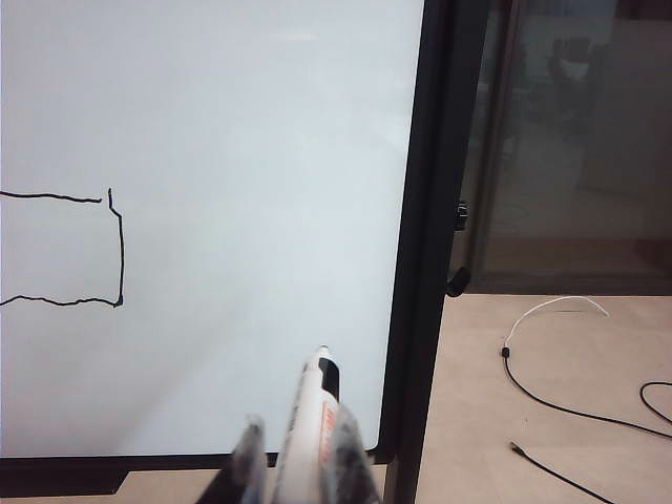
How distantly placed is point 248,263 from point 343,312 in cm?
8.2

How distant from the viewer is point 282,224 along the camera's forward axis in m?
0.335

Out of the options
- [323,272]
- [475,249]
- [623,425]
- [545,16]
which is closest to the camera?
[323,272]

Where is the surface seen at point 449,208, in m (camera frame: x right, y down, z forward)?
(0.074, -0.029, 0.325)

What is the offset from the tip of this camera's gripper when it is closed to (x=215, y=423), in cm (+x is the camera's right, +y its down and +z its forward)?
(-9.6, 10.6, 30.2)

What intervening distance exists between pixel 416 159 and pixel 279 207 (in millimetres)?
99

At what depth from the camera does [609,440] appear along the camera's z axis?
1.352 meters

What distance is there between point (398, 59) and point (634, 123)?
1.972m

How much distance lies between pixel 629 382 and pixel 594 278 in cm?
66.4

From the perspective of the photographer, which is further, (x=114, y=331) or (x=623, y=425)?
(x=623, y=425)

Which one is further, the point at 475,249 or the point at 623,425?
the point at 475,249

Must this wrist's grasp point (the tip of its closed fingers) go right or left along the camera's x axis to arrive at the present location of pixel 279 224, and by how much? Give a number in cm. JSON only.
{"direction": "left", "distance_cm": 3.5}

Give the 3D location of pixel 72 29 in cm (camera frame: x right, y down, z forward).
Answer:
(-15.8, -13.0, 28.1)

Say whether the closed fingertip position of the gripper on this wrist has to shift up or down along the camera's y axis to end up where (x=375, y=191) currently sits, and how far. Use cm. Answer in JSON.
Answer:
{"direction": "up", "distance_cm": 7.8}

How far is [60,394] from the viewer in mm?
376

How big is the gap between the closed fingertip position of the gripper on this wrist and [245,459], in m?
0.013

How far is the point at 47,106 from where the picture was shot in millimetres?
296

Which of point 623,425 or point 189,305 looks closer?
point 189,305

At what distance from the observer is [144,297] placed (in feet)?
1.147

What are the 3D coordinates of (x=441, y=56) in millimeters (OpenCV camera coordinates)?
(61, -120, 295)

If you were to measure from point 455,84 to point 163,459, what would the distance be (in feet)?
1.221

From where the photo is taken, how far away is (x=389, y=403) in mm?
400

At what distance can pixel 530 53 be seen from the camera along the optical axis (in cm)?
174.7

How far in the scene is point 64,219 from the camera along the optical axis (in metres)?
0.324

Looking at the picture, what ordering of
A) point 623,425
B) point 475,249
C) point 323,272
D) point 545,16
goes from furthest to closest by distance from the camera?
point 475,249, point 545,16, point 623,425, point 323,272

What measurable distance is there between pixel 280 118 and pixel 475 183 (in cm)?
174.2

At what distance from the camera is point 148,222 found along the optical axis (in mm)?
328
